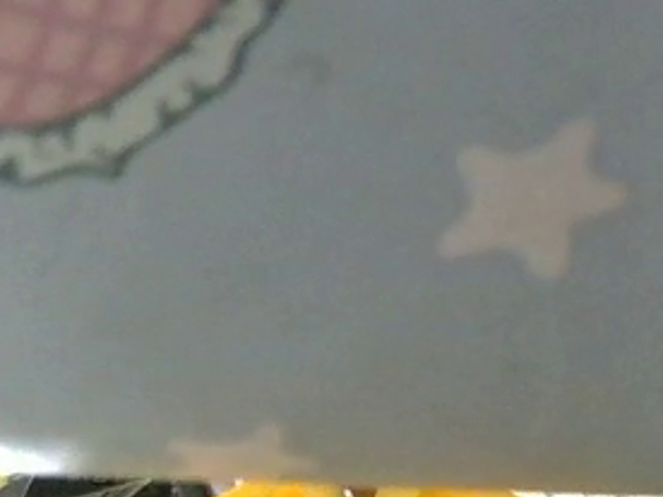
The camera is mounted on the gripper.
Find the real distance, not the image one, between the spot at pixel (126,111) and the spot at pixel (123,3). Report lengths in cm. 0.4
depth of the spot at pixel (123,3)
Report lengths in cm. 3.5
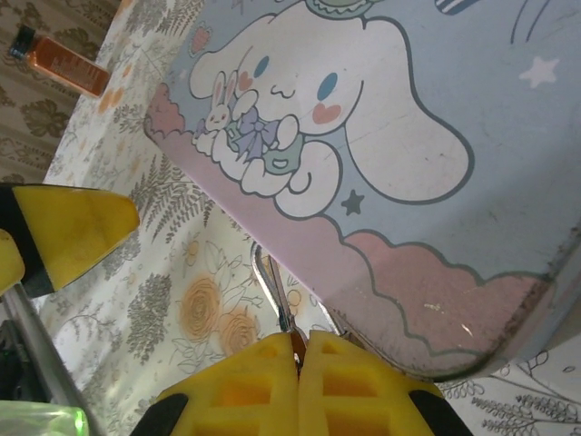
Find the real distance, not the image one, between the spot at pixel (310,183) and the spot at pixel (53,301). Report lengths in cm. 41.1
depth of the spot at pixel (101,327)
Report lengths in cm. 29.6
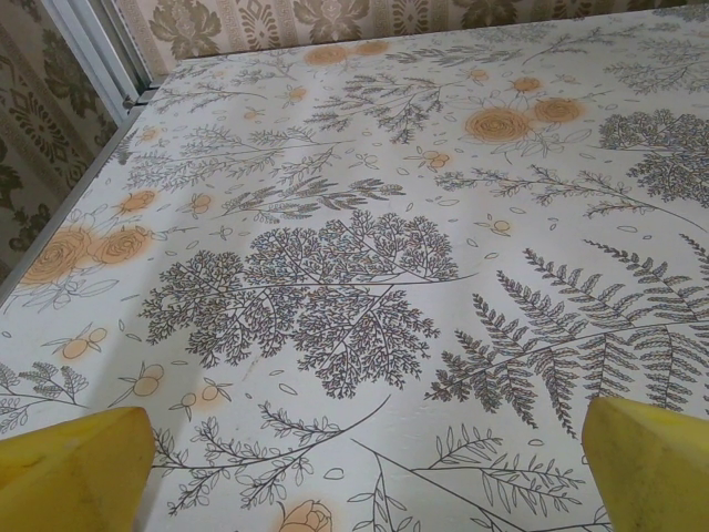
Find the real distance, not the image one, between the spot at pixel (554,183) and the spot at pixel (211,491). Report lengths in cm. 22.0
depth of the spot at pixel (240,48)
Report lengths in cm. 42.1
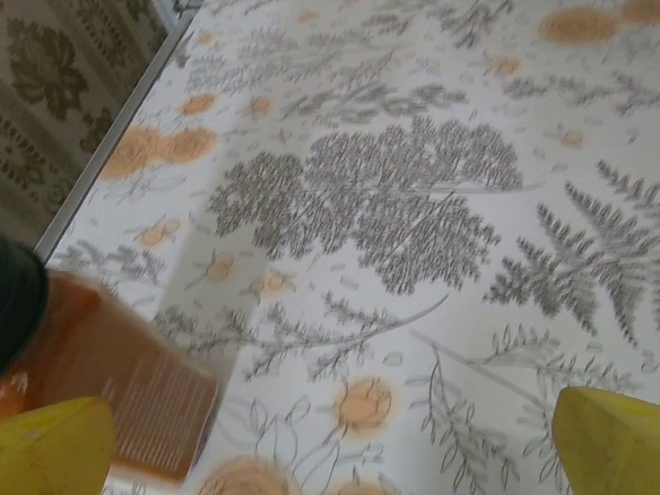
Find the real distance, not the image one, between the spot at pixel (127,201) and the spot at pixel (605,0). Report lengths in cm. 31.1
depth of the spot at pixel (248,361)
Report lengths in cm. 18.0
